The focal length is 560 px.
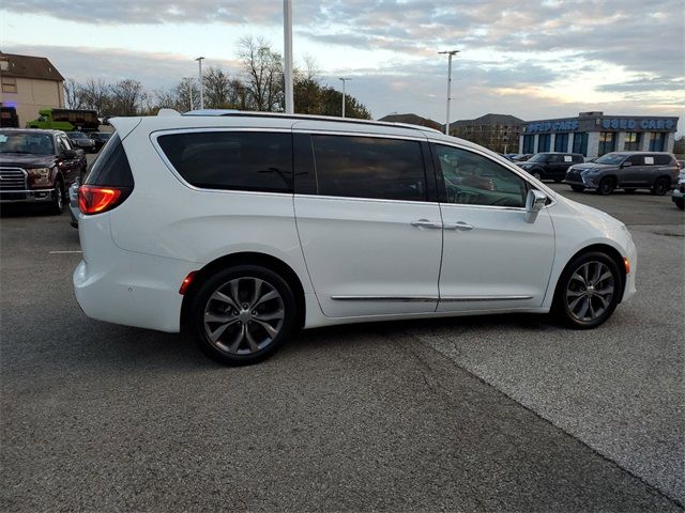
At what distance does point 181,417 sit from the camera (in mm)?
3447

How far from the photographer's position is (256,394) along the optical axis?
3.77 m

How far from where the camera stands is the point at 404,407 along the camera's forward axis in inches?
142

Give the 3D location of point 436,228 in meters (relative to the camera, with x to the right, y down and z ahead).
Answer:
(0.76, -0.23, 4.54)

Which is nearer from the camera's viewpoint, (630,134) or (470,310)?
(470,310)

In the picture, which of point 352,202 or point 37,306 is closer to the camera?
point 352,202

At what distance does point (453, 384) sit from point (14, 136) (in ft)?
41.9

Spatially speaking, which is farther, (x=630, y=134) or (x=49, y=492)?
(x=630, y=134)

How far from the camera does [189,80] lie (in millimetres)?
59688

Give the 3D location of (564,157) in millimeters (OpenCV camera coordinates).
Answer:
(12233, -5453, 30953)

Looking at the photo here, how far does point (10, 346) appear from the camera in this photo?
15.2 ft

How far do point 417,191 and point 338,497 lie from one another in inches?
103

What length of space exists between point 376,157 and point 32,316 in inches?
144

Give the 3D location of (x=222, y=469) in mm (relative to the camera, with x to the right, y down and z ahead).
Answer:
(-622, 1103, 2902)

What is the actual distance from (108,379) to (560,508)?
301 centimetres

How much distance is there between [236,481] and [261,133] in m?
2.54

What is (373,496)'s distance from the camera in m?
2.71

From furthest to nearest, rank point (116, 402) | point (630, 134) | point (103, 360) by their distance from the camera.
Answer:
1. point (630, 134)
2. point (103, 360)
3. point (116, 402)

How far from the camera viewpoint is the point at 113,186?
396 centimetres

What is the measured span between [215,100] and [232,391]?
56.7 meters

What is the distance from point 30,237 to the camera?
32.5ft

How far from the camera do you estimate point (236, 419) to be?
11.2ft

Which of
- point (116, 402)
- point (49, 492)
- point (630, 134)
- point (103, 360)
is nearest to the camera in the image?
point (49, 492)
